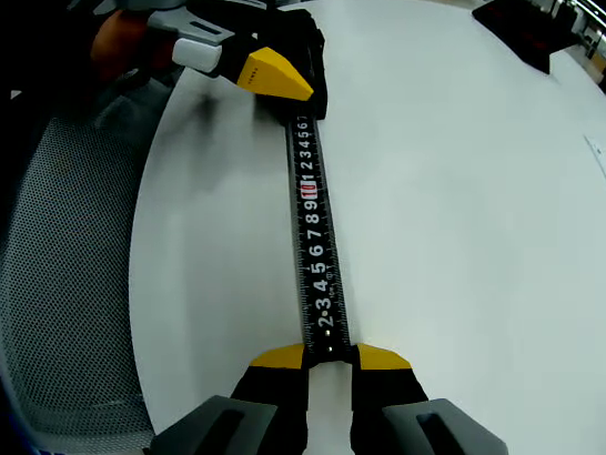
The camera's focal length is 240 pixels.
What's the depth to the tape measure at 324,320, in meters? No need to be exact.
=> Maybe 0.11 m.
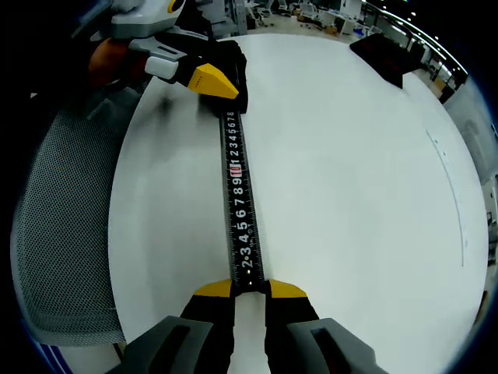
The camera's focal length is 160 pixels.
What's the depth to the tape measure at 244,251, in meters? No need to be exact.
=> Maybe 0.11 m.
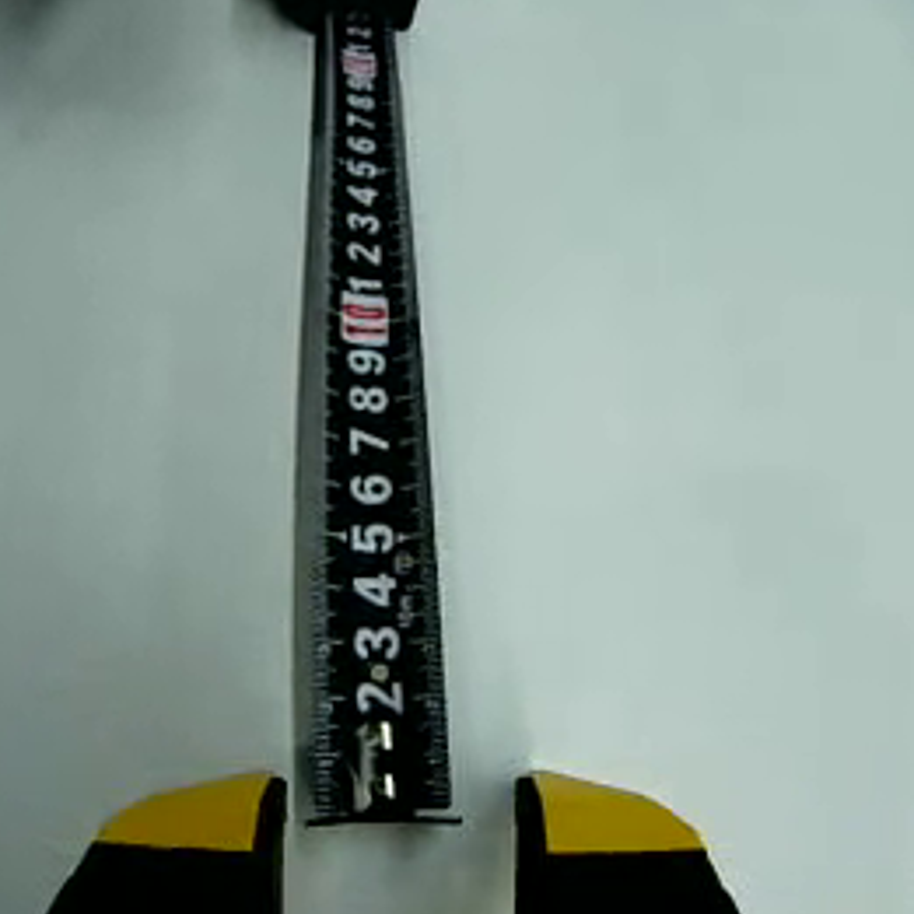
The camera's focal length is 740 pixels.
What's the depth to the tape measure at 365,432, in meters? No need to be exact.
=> Maybe 0.14 m.
